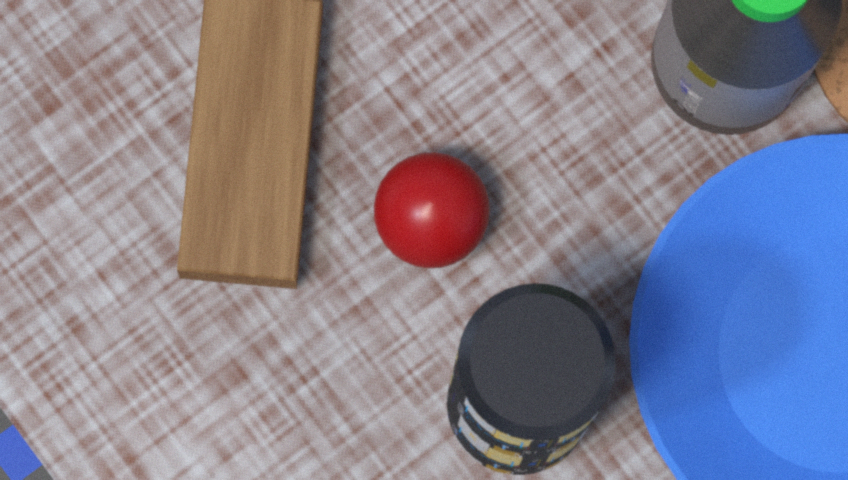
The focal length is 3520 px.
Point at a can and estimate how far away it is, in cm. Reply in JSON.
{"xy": [529, 378], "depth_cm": 117.4}
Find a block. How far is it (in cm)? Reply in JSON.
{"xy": [250, 142], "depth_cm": 129.7}
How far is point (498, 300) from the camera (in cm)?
117.9
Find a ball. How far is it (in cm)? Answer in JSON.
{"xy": [431, 210], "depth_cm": 127.5}
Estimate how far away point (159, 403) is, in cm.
130.4
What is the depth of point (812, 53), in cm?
122.5
